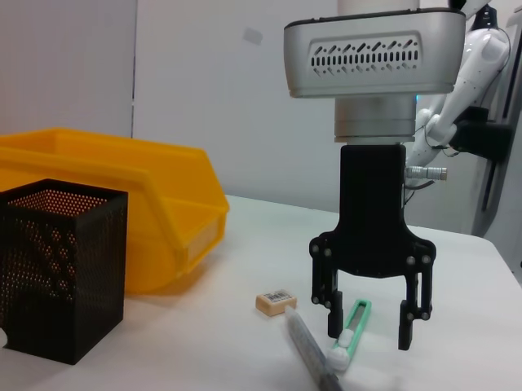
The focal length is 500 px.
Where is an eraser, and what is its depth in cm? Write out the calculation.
Position in the image: (276, 304)
Edges: (255, 307), (296, 299)
Apparent size = sqrt((296 - 255)^2 + (307 - 299)^2) = 42 px
Real size ≈ 3.8 cm
Depth = focal length * real size / apparent size = 500 * 3.8 / 42 = 45.2 cm
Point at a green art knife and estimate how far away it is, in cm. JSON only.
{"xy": [352, 325], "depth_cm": 43.4}
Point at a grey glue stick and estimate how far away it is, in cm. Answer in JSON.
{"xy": [309, 349], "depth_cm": 37.9}
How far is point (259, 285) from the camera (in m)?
0.509
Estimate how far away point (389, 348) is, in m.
0.416
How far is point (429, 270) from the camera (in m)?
0.316
